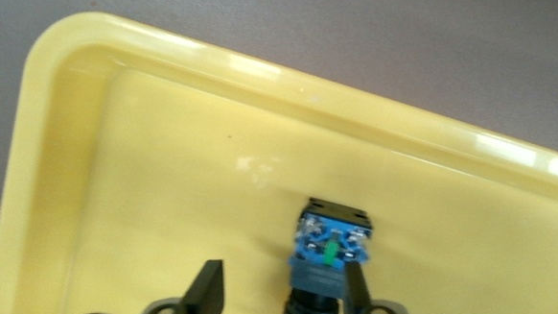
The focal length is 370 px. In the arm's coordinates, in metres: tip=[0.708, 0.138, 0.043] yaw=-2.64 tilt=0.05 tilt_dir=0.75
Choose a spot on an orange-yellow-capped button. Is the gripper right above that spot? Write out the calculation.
Orange-yellow-capped button: at (326, 283)
Going straight down, the gripper lands at: (288, 264)
Gap right in the image: about 0.018 m
Gap up in the image: about -0.008 m
Image right, in the arm's axes = (cos(yaw), sin(yaw)) = (cos(-2.64), sin(-2.64)) = (-0.877, -0.481)
Image up, in the arm's axes = (-sin(yaw), cos(yaw)) = (0.481, -0.877)
Move = gap right * image right + gap up * image up = 0.018 * (-0.877, -0.481) + (-0.008) * (0.481, -0.877) = (-0.020, -0.002) m
Target = tip + move = (0.708, 0.138) + (-0.020, -0.002) = (0.688, 0.136) m
Length of the move = sqrt((-0.020)^2 + (-0.002)^2) = 0.02010 m
Lined up (within 0.02 m)? 0.02010 >= 0.02, so no
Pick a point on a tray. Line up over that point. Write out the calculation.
Tray: at (144, 154)
Going straight down, the gripper lands at: (288, 264)
Gap right in the image: about -0.080 m
Gap up in the image: about 0.052 m
Image right, in the arm's axes = (cos(yaw), sin(yaw)) = (cos(-2.64), sin(-2.64)) = (-0.877, -0.481)
Image up, in the arm's axes = (-sin(yaw), cos(yaw)) = (0.481, -0.877)
Move = gap right * image right + gap up * image up = -0.080 * (-0.877, -0.481) + 0.052 * (0.481, -0.877) = (0.095, -0.007) m
Target = tip + move = (0.708, 0.138) + (0.095, -0.007) = (0.803, 0.131) m
Length of the move = sqrt(0.095^2 + (-0.007)^2) = 0.095 m
Lined up to begin with (within 0.02 m)? 0.095 >= 0.02, so no
